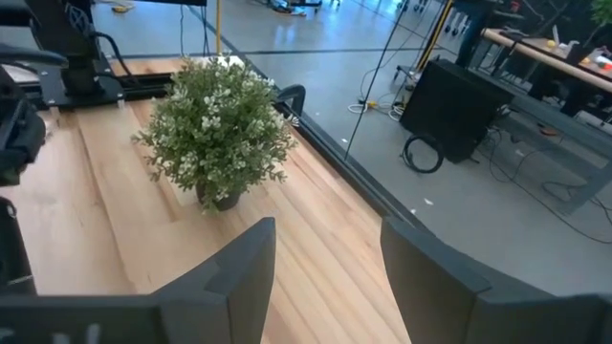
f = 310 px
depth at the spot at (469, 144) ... 237.3 cm.
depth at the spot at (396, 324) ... 40.7 cm.
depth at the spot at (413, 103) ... 257.3 cm.
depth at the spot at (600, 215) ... 240.3 cm.
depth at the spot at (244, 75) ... 37.4 cm.
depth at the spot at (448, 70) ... 230.3 cm.
